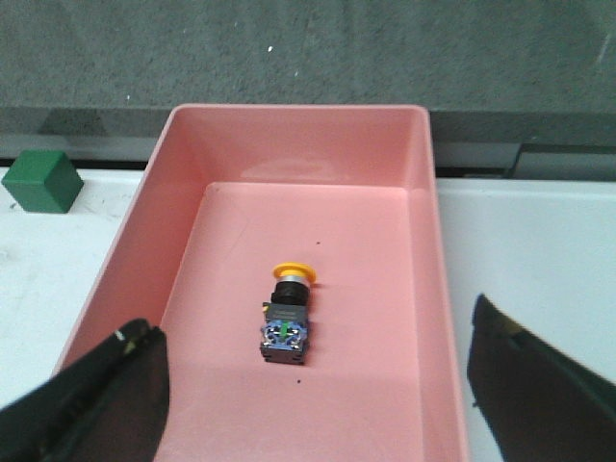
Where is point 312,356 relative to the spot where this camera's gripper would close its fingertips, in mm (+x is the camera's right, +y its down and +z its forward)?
(3, 81, 274)

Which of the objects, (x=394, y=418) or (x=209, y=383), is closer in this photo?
(x=394, y=418)

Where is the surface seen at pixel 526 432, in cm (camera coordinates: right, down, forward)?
(4.1, 4.0, 8.9)

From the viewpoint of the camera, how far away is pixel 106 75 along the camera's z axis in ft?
1.667

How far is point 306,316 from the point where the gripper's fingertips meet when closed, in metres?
0.269

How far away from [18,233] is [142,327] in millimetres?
471

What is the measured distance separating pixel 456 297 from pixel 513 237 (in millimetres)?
92

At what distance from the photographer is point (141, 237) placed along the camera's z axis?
0.382 m

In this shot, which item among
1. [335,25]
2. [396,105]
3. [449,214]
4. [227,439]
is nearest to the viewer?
[227,439]

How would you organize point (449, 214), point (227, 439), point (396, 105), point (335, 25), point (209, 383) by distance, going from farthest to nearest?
point (335, 25), point (449, 214), point (396, 105), point (209, 383), point (227, 439)

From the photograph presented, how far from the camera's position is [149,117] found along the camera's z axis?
1.565 ft

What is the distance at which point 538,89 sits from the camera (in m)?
0.451

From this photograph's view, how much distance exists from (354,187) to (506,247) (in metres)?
0.160

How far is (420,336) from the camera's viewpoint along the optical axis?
0.382m

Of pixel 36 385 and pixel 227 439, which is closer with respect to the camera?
pixel 227 439

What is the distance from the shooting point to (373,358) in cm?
38.6

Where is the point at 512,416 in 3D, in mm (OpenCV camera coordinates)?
(41, 39, 94)

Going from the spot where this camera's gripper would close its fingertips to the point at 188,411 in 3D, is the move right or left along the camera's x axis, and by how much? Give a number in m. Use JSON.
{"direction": "left", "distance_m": 0.093}

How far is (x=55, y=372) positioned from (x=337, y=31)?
0.440 meters

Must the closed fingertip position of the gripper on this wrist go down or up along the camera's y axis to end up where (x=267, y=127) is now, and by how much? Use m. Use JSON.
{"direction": "up", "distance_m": 0.122}

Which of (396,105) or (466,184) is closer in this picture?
(396,105)

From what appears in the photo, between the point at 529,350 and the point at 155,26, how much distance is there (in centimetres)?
58.4

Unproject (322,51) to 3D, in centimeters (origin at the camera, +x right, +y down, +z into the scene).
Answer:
(2.0, -18.3, 51.7)

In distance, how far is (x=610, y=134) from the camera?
1.443ft

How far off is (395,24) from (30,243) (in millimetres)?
459

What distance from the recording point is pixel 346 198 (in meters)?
0.498

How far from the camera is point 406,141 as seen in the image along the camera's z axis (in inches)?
17.91
